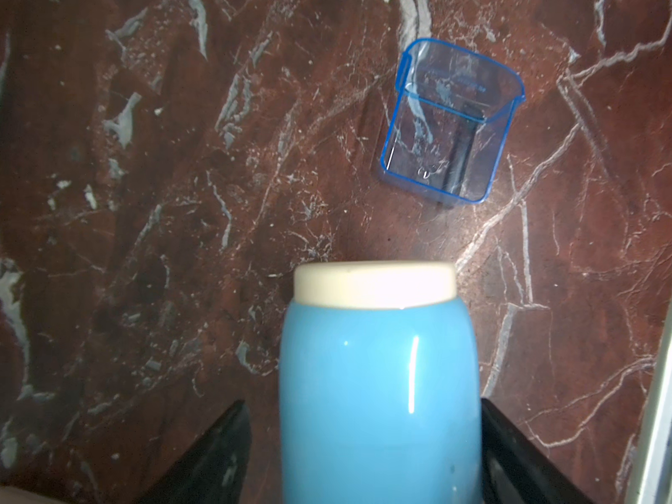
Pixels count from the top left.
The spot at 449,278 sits 70 millimeters from the camera.
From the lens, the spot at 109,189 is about 150 millimeters away.
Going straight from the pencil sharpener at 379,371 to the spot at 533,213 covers 136 millimeters.
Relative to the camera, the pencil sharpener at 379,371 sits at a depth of 62 millimeters.
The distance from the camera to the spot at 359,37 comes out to 148 millimeters.
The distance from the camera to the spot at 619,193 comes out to 144 millimeters.
